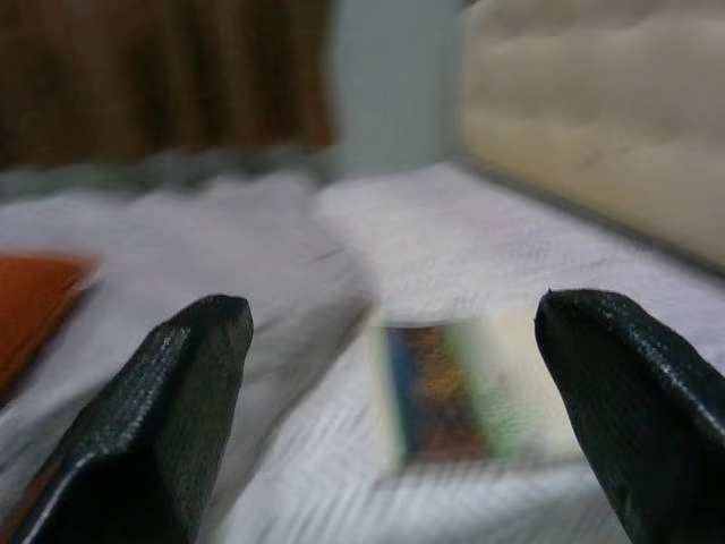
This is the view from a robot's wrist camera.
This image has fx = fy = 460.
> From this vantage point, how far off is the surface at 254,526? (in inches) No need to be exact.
14 in from the camera.
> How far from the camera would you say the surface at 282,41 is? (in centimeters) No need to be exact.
Around 97 cm.
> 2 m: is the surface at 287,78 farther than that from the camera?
No.
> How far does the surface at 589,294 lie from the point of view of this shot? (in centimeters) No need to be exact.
About 9 cm from the camera.
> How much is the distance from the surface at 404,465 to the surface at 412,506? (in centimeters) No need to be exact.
Just about 3 cm.
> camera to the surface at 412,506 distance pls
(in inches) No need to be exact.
Maybe 14 in.
